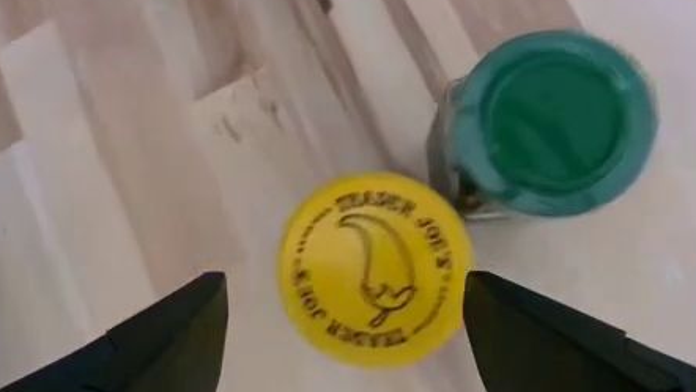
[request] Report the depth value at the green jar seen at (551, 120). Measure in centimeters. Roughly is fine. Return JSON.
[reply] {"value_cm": 13}
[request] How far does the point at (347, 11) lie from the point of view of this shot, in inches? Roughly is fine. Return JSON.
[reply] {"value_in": 10}
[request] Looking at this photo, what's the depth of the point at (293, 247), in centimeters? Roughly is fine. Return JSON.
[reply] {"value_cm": 13}
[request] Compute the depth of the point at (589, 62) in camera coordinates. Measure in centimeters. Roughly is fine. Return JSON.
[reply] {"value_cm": 13}
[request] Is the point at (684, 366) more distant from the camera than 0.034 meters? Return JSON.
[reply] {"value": true}
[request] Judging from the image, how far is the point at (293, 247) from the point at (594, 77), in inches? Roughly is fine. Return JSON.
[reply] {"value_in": 3}
